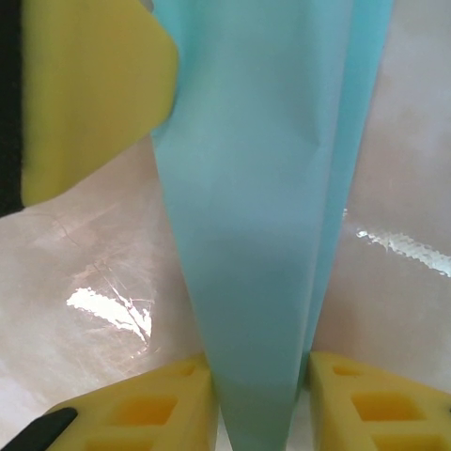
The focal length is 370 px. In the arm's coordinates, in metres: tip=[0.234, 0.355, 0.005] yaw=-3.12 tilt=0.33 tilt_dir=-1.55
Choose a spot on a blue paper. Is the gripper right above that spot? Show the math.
Blue paper: at (257, 143)
Spot straight below the gripper: (265, 369)
Error right in the picture ≈ -0.002 m
Error up in the picture ≈ 0.056 m
Picture right, in the arm's axes = (cos(yaw), sin(yaw)) = (cos(-3.12), sin(-3.12)) = (-1.000, -0.022)
Picture up, in the arm's axes = (-sin(yaw), cos(yaw)) = (0.022, -1.000)
Move = error right · picture right + error up · picture up = -0.002 · (-1.000, -0.022) + 0.056 · (0.022, -1.000) = (0.003, -0.056) m
Target = tip + move = (0.234, 0.355) + (0.003, -0.056) = (0.237, 0.299) m
Distance to move = √(0.003² + (-0.056)²) = 0.056 m
Lined up (within 0.02 m)? 0.056 ≥ 0.02, so no
